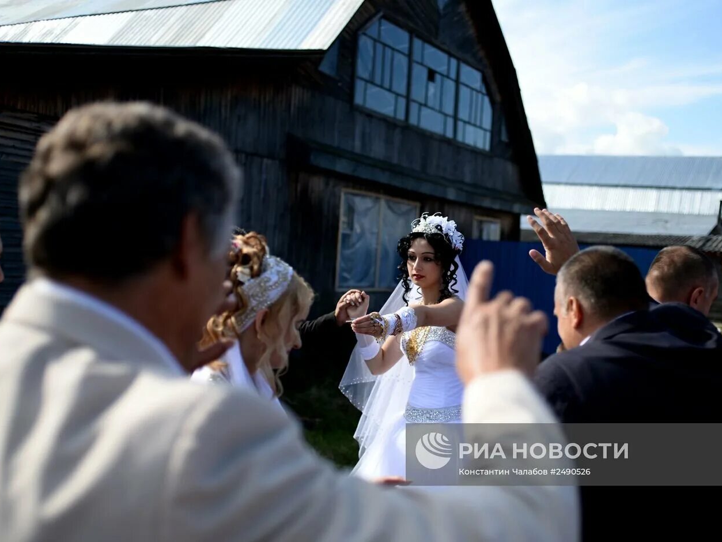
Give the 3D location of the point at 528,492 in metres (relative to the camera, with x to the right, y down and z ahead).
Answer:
(0.29, 0.38, 1.08)

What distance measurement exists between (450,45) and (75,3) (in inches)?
286

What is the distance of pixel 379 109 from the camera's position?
11612 millimetres

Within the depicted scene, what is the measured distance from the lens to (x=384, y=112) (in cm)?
1173

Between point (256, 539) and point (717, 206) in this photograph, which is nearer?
point (256, 539)

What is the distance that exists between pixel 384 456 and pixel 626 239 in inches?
1014

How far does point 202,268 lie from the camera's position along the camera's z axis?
1.14m

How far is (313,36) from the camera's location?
359 inches

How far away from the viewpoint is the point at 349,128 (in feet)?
35.9

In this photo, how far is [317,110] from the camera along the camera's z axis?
403 inches

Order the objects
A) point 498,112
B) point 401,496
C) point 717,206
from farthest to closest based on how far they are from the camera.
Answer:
point 717,206 → point 498,112 → point 401,496

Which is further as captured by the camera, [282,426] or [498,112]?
[498,112]

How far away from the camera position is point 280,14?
963 cm

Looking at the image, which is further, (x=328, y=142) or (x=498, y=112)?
(x=498, y=112)

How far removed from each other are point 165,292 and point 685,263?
312 cm

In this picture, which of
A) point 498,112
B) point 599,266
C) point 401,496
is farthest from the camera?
point 498,112

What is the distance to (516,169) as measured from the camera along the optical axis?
16109 mm

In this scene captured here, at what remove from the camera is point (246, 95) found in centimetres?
911

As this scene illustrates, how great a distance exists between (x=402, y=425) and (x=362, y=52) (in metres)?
8.17

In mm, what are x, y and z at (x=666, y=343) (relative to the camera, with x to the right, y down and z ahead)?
(1035, 247, 2131)

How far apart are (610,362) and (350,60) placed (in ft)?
31.4

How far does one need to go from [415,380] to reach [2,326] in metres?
3.64

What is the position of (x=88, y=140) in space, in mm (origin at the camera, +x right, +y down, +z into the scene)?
(-438, -209, 1035)
